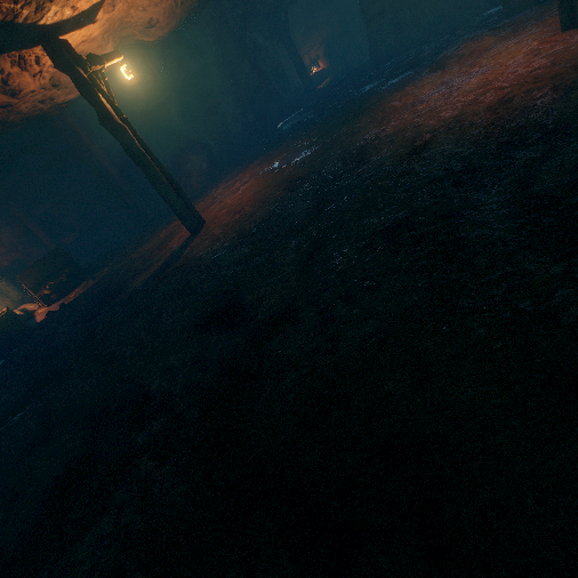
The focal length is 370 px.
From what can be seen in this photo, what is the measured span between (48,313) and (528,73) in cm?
1267

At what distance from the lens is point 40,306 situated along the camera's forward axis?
12.7 m

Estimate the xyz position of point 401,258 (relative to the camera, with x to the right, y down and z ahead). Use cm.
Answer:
(119, -32, 379)

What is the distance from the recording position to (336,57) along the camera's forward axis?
23.2 metres

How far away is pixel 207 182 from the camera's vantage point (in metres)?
14.0

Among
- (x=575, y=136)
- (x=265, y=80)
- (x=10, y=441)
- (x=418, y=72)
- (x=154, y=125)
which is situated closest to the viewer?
(x=575, y=136)

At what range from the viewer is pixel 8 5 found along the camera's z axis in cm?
581

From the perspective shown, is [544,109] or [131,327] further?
[131,327]

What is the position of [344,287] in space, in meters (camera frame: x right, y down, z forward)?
(0.61, -0.02, 3.92)

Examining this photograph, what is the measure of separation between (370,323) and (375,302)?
0.29 metres

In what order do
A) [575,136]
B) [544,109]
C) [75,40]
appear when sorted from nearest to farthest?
[575,136]
[544,109]
[75,40]

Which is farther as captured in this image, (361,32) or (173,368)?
(361,32)

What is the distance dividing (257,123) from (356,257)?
15.5 meters

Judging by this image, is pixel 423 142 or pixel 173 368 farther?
pixel 423 142

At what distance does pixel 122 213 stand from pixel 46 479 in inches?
515

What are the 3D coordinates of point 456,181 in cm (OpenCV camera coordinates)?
(208, -134, 440)

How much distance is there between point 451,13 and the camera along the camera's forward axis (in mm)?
12962

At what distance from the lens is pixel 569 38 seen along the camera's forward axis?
5992 millimetres

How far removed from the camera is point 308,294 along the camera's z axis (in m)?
4.20

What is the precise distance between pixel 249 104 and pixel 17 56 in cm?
1093

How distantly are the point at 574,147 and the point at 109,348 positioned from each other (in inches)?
264

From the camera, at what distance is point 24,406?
21.1 feet

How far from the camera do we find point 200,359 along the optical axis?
4369 mm
